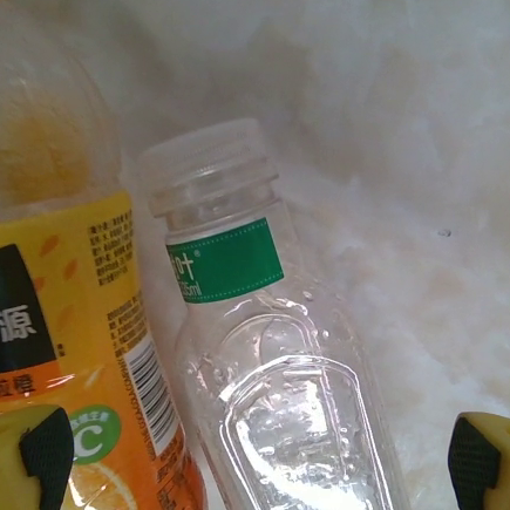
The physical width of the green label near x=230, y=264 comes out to 18mm.
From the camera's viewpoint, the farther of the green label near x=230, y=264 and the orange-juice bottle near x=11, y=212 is the green label.
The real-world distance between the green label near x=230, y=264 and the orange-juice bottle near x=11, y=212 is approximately 56mm.
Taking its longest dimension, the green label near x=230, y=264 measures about 30mm.
